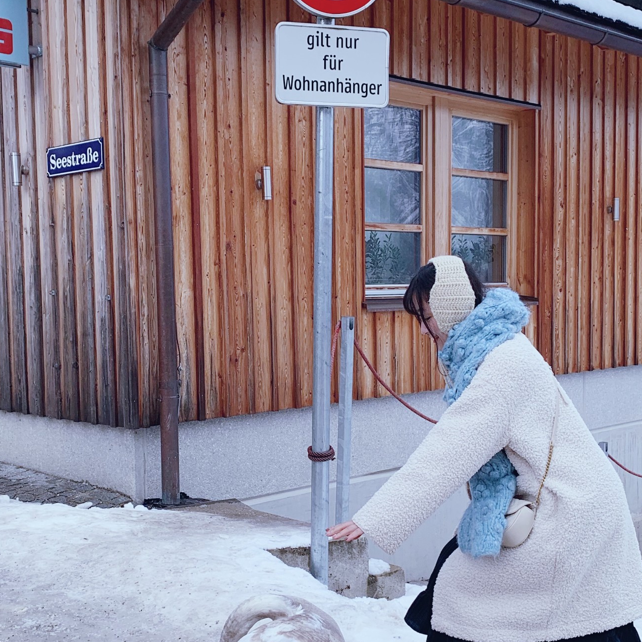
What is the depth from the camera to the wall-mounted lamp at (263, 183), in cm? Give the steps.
Opposite edges: (264, 165), (266, 201)
Actual size across the line of sight ≈ 22.7 cm
Size in pixels = √((266 - 264)² + (201 - 165)²) = 36 px
Focal length ≈ 980 px
Depth = focal length × actual size / size in pixels = 980 × 22.7 / 36 = 617.9 cm
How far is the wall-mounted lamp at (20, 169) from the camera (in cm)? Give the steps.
Opposite edges: (17, 152), (19, 186)
Actual size across the line of sight ≈ 22.8 cm
Size in pixels = √((19 - 17)² + (186 - 152)²) = 34 px
Depth = focal length × actual size / size in pixels = 980 × 22.8 / 34 = 657.2 cm
